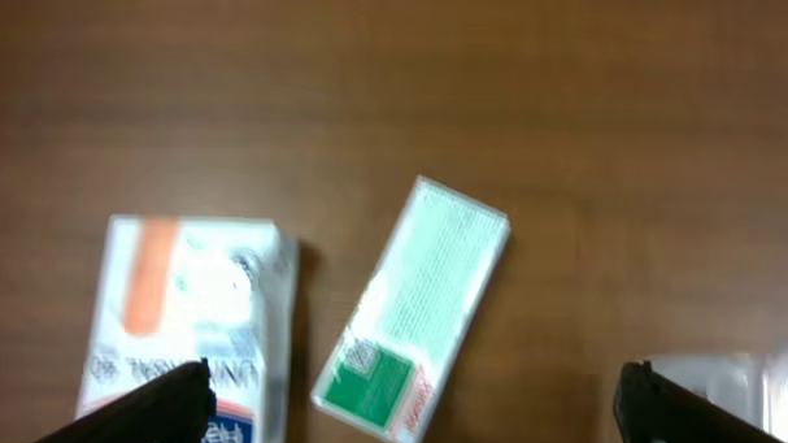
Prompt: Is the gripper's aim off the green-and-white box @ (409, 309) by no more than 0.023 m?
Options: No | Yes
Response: No

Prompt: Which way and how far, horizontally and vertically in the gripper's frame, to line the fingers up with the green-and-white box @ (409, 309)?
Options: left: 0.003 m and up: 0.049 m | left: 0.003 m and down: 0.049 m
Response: left: 0.003 m and down: 0.049 m

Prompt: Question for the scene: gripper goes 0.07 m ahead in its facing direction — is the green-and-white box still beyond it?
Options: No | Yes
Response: Yes

